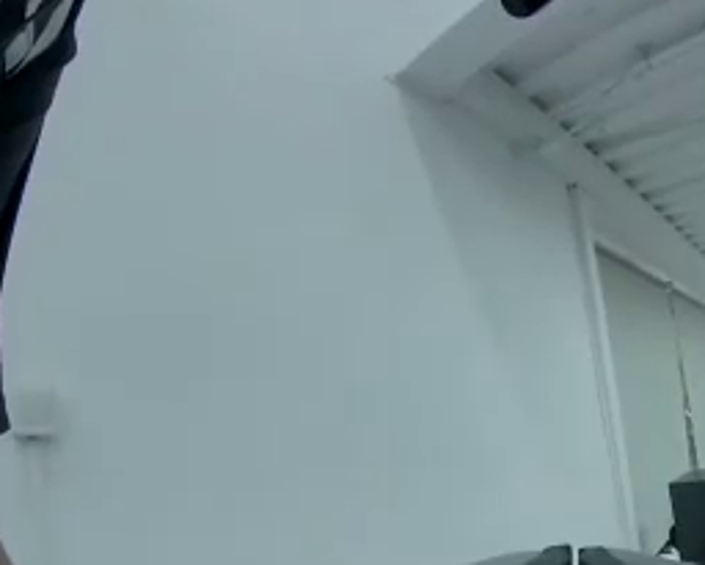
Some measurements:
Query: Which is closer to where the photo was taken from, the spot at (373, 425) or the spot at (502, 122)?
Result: The spot at (373, 425).
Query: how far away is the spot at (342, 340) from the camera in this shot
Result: About 1.08 m from the camera.
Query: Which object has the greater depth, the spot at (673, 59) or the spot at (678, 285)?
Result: The spot at (678, 285) is the farther one.
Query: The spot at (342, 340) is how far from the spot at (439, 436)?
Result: Close to 0.38 m.
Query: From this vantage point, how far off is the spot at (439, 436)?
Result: Close to 1.12 m.
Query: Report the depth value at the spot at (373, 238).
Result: Close to 1.22 m.
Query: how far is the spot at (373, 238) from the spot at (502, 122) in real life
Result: I'd say 0.85 m.
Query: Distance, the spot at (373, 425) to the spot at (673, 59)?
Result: Roughly 1.78 m.
